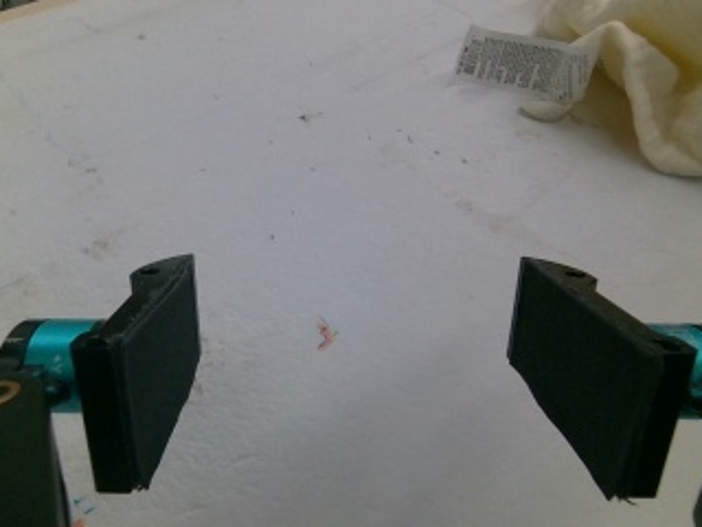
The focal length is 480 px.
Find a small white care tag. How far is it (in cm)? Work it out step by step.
Position in the image: (540, 66)
Edges: (461, 53), (588, 77)
Size in the image = sqrt((588 - 461)**2 + (77 - 53)**2) = 129 px
True size ~ 7.2 cm
Depth = focal length * true size / size in the image = 480 * 7.2 / 129 = 26.8 cm
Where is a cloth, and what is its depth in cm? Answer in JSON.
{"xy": [685, 49], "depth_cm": 22.3}
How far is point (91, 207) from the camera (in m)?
0.223
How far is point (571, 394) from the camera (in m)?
0.083
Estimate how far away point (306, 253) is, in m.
0.202
